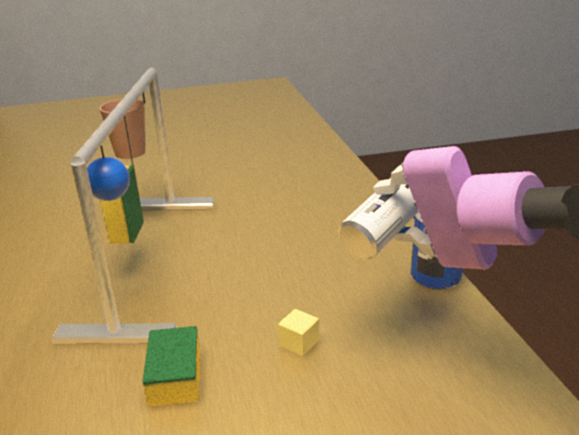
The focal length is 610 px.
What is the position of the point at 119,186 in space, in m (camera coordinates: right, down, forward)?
(-0.215, -0.039, 0.772)

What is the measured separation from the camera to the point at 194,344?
0.733 metres

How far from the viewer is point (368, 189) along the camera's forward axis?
1173 mm

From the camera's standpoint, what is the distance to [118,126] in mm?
944

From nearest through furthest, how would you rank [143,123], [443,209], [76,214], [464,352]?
[443,209] < [464,352] < [143,123] < [76,214]

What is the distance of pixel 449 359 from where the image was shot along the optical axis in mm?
753

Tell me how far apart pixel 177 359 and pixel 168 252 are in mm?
311

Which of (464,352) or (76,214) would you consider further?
(76,214)

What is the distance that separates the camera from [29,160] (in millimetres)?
1355

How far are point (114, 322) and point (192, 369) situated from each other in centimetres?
15.7

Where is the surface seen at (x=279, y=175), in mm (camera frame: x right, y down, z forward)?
(-21, -85, 1242)

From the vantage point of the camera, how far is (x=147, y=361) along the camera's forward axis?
70.9 cm

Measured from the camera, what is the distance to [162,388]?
68.9 cm

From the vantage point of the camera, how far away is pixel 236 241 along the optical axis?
3.341 ft

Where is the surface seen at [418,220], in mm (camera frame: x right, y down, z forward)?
(179, 4, 850)

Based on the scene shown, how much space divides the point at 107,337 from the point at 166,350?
11.6 cm

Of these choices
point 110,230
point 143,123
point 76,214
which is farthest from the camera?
point 76,214

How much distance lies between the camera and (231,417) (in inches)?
26.95

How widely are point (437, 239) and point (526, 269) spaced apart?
2000 millimetres

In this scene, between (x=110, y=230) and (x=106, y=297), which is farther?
(x=110, y=230)

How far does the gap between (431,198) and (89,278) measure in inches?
21.77

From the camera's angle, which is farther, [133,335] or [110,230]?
[110,230]

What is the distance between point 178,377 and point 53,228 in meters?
0.518
